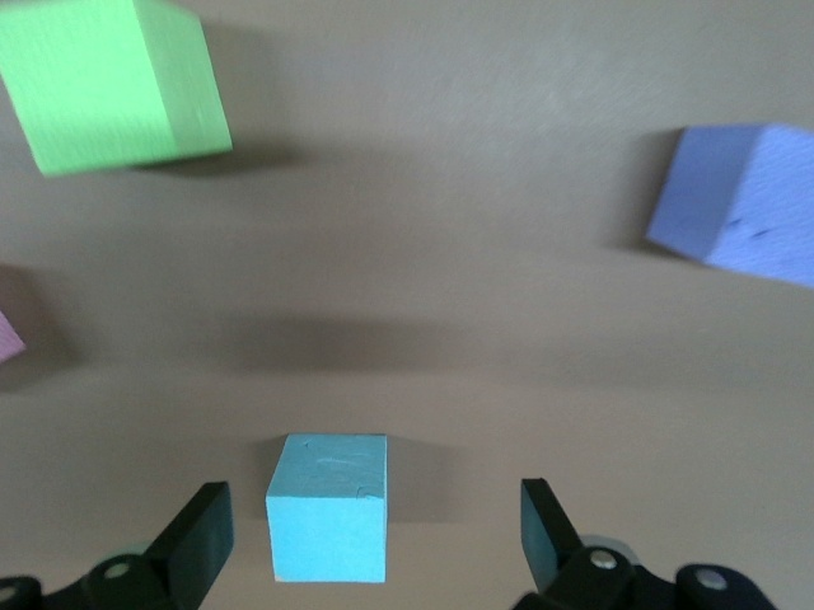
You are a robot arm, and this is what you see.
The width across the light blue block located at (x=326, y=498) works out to 6.2 centimetres.
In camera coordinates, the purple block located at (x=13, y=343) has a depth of 28.0 centimetres.
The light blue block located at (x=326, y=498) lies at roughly 25.2 centimetres from the camera.
